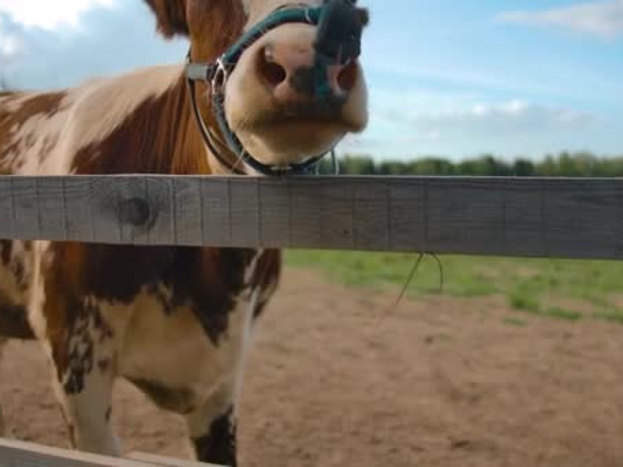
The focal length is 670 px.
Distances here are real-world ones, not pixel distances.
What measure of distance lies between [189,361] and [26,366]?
3837mm

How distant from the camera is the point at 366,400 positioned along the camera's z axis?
4.86 meters

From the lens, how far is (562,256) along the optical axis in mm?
1177

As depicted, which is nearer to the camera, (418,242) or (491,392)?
(418,242)

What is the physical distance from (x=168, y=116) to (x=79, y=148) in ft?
1.20

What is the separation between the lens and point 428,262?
1184 centimetres

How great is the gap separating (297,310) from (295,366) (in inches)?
83.0

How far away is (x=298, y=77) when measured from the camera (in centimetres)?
133

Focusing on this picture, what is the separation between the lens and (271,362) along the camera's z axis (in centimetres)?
579

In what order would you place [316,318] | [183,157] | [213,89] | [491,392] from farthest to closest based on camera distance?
1. [316,318]
2. [491,392]
3. [183,157]
4. [213,89]

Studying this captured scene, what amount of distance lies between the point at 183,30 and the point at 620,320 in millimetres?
6455

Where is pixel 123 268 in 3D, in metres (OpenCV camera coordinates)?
(-0.64, 0.12, 2.31)

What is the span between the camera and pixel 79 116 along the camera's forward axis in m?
2.71

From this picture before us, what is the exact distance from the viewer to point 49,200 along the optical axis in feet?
5.29

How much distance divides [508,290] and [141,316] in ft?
24.2

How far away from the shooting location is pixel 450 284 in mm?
9602

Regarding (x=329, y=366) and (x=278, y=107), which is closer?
(x=278, y=107)

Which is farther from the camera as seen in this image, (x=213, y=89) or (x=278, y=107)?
(x=213, y=89)

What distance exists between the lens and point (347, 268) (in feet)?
36.6

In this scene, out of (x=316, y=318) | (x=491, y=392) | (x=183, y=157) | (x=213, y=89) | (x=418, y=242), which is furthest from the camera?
(x=316, y=318)

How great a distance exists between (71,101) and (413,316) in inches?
200

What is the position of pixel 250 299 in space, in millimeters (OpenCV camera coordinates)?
(-246, 268, 2711)

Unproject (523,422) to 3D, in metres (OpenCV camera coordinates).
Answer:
(1.41, 1.26, 4.39)
